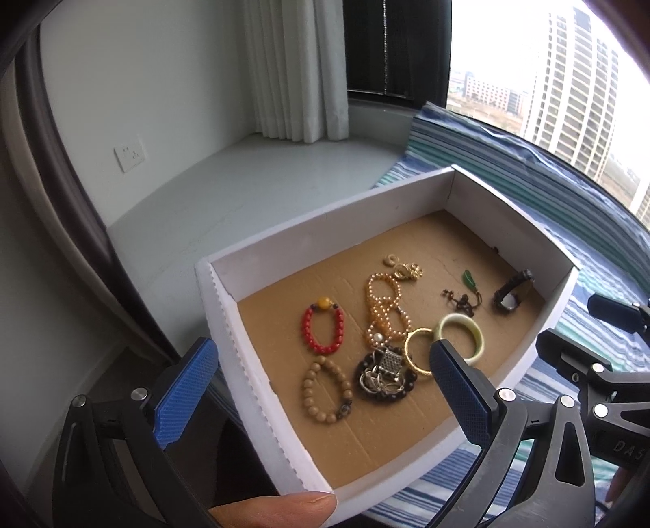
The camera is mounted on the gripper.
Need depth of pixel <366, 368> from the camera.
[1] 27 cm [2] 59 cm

[1] 27 cm

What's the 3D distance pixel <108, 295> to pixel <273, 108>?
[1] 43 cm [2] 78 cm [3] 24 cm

[2] 78 cm

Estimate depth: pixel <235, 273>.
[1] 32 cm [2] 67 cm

[1] 32 cm

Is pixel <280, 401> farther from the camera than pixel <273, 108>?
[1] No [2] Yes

[1] No

